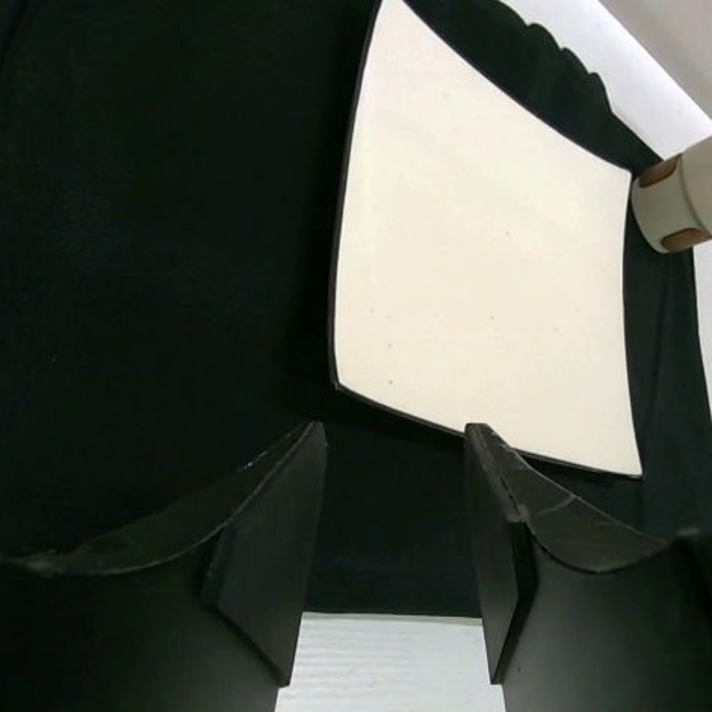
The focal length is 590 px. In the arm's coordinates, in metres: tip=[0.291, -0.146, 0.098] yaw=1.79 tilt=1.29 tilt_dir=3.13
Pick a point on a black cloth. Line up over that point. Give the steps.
Black cloth: pixel (141, 151)
Where the gripper would land: (261, 476)
Error right in the picture ~ -0.058 m
Error up in the picture ~ 0.110 m
Picture right, in the arm's axes = (cos(yaw), sin(yaw)) = (cos(1.79), sin(1.79)) = (-0.217, 0.976)
Picture up, in the arm's axes = (-sin(yaw), cos(yaw)) = (-0.976, -0.217)
Move = error right * picture right + error up * picture up = -0.058 * (-0.217, 0.976) + 0.110 * (-0.976, -0.217) = (-0.095, -0.080) m
Target = tip + move = (0.291, -0.146) + (-0.095, -0.080) = (0.196, -0.226) m
Distance to move = sqrt((-0.095)**2 + (-0.080)**2) = 0.124 m
Lined up before moving (within 0.02 m)? 0.124 >= 0.02, so no
